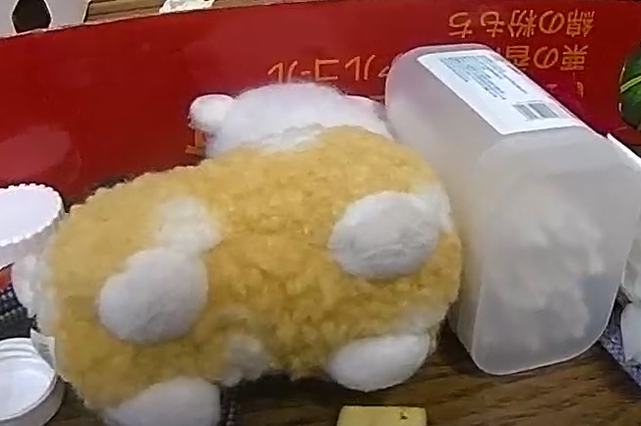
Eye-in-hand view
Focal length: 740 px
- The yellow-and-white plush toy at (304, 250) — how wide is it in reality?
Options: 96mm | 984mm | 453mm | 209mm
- 96mm
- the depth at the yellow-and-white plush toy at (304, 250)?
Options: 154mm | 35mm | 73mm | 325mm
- 154mm
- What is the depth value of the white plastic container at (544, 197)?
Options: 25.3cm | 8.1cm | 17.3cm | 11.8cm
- 17.3cm
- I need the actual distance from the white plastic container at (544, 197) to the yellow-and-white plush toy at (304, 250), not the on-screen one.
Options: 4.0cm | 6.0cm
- 6.0cm
